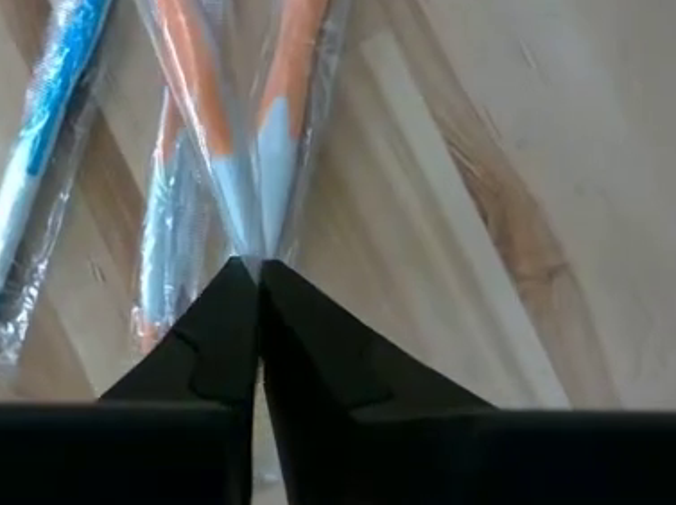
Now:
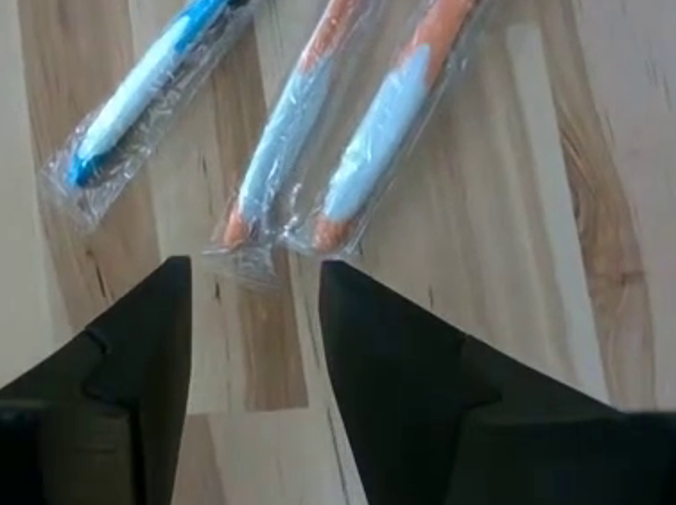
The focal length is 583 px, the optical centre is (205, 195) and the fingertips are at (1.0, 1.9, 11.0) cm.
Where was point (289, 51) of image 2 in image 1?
[145, 133]
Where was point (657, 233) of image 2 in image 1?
[569, 221]
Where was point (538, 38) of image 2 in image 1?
[394, 45]
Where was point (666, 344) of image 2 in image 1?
[609, 332]
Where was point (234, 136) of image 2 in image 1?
[119, 234]
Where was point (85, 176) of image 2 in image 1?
out of view
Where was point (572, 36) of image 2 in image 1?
[428, 35]
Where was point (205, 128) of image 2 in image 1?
[88, 233]
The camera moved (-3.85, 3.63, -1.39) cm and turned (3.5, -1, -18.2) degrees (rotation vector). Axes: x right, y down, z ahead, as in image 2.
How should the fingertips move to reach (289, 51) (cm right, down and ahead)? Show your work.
In image 1: (145, 133)
Lens distortion: small
With the camera's turn undone = (145, 133) rotated by (-3.5, 1, 18.2) degrees = (172, 154)
Shift in x = 172 - 289 = -117 px
Pixels from centre = 172 - 205 = -33 px
Depth = (focal length * move right - pixels from centre * move ahead) / shift = (583 * (-3.85) - (-33) * (-1.39)) / (-117) = (-2244.55 - 45.87) / (-117) = -2290.42 / (-117) = 19.6 cm
Right of the camera = (x - centre x) * depth / focal length = (289 - 205) * 19.6 / 583 = 2.8 cm
Down from the camera = (y - centre y) * depth / focal length = (51 - 195) * 19.6 / 583 = -4.8 cm
Offset = (right, down, depth) - fingertips = (2.8, -4.8, 19.6) - (1.0, 1.9, 11.0) = (1.8, -6.7, 8.6) cm
Between the fingers? no
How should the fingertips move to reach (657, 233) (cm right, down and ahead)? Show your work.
In image 1: (569, 221)
Lens distortion: small
With the camera's turn undone = (569, 221) rotated by (-3.5, 1, 18.2) degrees = (554, 373)
Shift in y = 373 - 233 = 140 px
Pixels from centre = 373 - 195 = 178 px
Depth = (focal length * move down - pixels from centre * move ahead) / shift = (583 * 3.63 - 178 * (-1.39)) / 140 = (2116.29 - (-247.42)) / 140 = 2363.71 / 140 = 16.9 cm
Right of the camera ~ 13.3 cm
Down from the camera ~ 1.1 cm
Offset = (right, down, depth) - fingertips = (13.3, 1.1, 16.9) - (1.0, 1.9, 11.0) = (12.3, -0.8, 5.9) cm
Between the fingers? no
